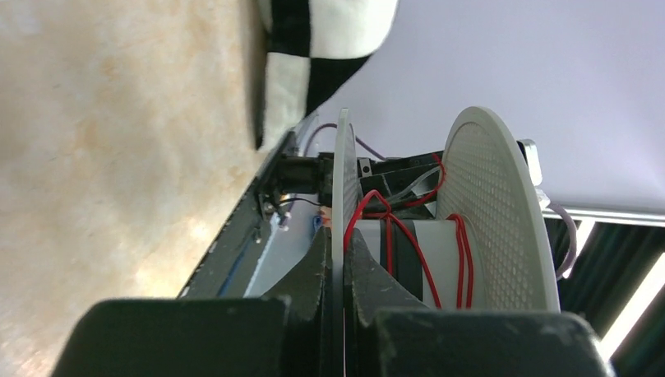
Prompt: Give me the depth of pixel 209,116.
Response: 37.5 cm

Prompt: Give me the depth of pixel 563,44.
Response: 69.7 cm

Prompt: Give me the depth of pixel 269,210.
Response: 54.9 cm

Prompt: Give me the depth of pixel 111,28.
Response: 23.9 cm

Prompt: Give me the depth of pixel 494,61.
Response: 73.6 cm

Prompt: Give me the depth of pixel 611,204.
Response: 88.6 cm

